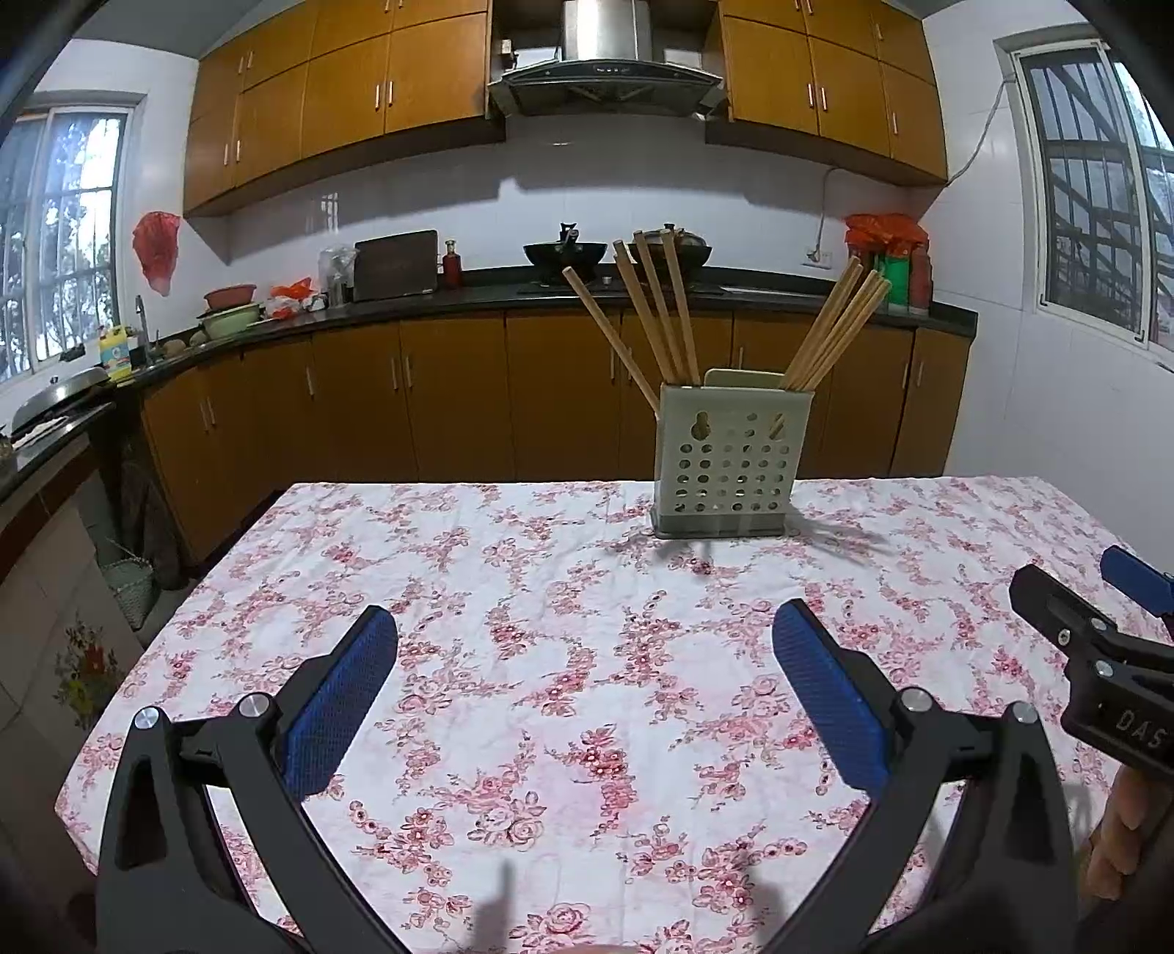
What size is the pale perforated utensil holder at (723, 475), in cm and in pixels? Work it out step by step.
True size ≈ 15.7 cm
Opposite edges: (727, 536), (737, 370)
Apparent size = √((737 − 727)² + (536 − 370)²) = 166 px
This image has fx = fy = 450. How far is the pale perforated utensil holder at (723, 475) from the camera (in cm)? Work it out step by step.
Depth = focal length × true size ÷ apparent size = 450 × 15.7 ÷ 166 = 42.6 cm
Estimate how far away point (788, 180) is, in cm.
163.1
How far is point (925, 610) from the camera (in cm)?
29.5
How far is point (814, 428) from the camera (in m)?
1.578
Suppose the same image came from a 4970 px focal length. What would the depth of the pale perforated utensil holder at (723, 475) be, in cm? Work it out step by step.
Depth = focal length × true size ÷ apparent size = 4970 × 15.7 ÷ 166 = 470.1 cm
